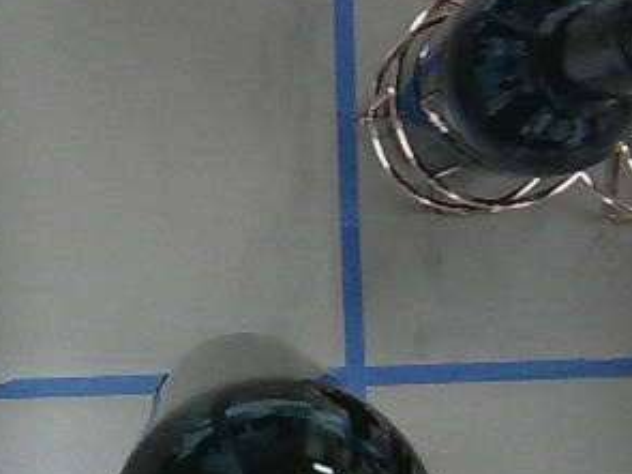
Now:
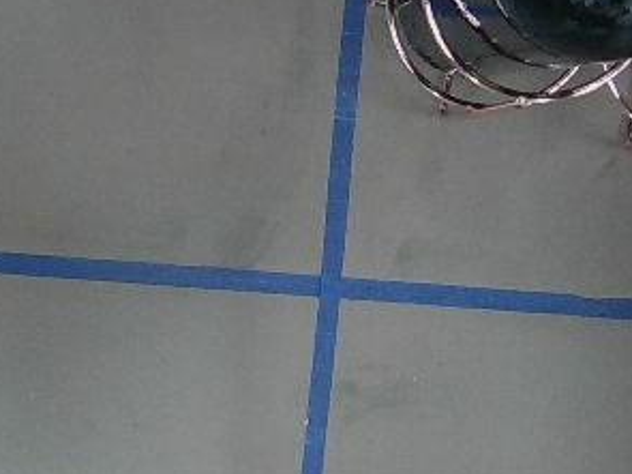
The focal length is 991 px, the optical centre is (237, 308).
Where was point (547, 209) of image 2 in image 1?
[546, 283]
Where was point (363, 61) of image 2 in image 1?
[359, 171]
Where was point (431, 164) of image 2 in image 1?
[434, 255]
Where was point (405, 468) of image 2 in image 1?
out of view
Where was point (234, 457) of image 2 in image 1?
out of view
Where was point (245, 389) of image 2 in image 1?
out of view
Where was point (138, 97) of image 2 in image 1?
[163, 227]
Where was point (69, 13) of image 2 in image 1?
[95, 162]
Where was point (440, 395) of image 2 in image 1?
[469, 465]
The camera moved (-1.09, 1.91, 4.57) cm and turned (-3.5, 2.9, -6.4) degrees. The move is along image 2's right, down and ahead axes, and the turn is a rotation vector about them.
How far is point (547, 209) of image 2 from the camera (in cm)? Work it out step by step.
Match in image 1: (546, 283)
Lens distortion: small
With the camera's turn undone = (546, 283) rotated by (3.5, -2.9, 6.4) degrees = (497, 255)
Shift in x = 497 - 547 = -50 px
Pixels from centre = 497 - 237 = 260 px
Depth = (focal length * move right - pixels from centre * move ahead) / shift = (991 * (-1.09) - 260 * 4.57) / (-50) = (-1080.19 - 1188.2) / (-50) = -2268.39 / (-50) = 45.4 cm
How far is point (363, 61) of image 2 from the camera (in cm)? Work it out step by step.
Match in image 1: (359, 171)
Lens distortion: small
With the camera's turn undone = (359, 171) rotated by (3.5, -2.9, 6.4) degrees = (327, 122)
Shift in y = 122 - 61 = 61 px
Pixels from centre = 122 - 308 = -186 px
Depth = (focal length * move down - pixels from centre * move ahead) / shift = (991 * 1.91 - (-186) * 4.57) / 61 = (1892.81 - (-850.02)) / 61 = 2742.83 / 61 = 45.0 cm
